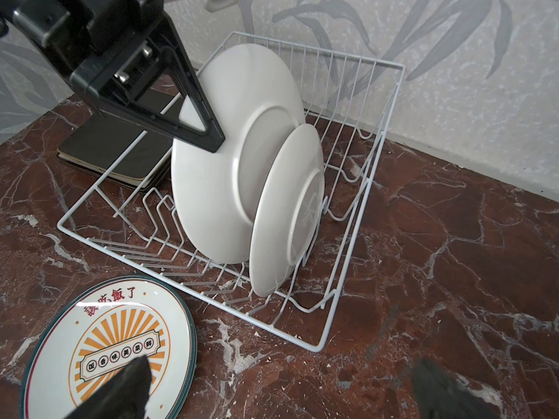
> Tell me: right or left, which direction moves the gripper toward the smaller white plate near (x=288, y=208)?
right
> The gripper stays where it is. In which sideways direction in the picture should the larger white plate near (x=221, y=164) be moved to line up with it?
right
